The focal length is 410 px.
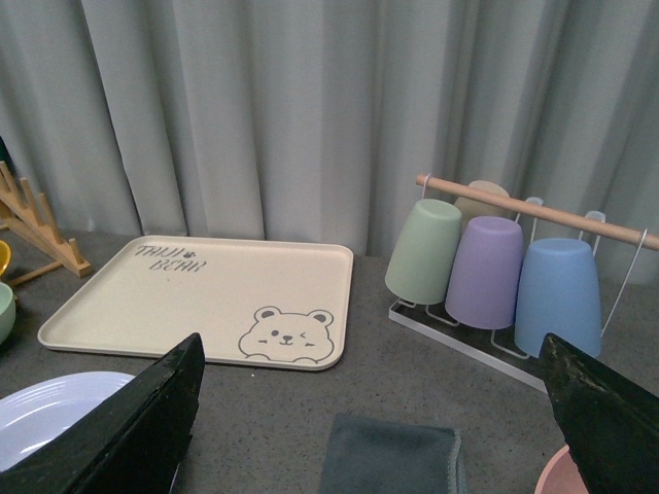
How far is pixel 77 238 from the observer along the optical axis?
2.434ft

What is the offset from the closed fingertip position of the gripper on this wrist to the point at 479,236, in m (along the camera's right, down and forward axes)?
(0.143, -0.038, 0.314)

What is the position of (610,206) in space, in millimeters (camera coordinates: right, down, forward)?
(435, -71, 631)

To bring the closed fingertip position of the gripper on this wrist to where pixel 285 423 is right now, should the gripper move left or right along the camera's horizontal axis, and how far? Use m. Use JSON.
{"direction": "left", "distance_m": 0.052}

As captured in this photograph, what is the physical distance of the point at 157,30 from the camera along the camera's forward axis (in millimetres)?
576

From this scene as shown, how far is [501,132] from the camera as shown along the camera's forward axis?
1.923 ft

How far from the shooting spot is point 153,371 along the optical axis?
83 millimetres

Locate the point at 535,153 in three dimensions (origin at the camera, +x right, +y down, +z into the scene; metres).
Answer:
(0.317, -0.151, 0.628)

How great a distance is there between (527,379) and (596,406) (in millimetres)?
415

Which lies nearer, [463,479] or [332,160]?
[463,479]

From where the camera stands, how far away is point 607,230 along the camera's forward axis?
1.306ft

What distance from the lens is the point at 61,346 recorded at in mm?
495

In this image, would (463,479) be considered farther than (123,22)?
No

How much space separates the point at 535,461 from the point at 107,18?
718 millimetres

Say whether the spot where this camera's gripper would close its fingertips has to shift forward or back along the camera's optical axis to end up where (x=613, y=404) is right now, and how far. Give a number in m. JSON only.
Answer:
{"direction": "back", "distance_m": 0.024}

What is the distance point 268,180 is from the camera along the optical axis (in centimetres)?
66.3

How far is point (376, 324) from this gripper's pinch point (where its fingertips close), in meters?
0.44

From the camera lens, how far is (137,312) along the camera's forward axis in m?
0.56

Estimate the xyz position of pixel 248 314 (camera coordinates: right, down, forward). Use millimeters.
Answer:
(-109, 84, 552)

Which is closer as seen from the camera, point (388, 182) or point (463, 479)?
point (463, 479)

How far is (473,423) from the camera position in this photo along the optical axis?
404 mm

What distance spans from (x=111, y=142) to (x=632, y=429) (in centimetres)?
75.0

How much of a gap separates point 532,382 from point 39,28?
0.78 meters

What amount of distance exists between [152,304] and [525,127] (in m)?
0.58

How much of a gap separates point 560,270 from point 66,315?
1.968 ft

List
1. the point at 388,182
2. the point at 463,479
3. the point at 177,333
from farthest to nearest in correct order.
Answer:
the point at 388,182, the point at 177,333, the point at 463,479

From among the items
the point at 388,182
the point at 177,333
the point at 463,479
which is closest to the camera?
the point at 463,479
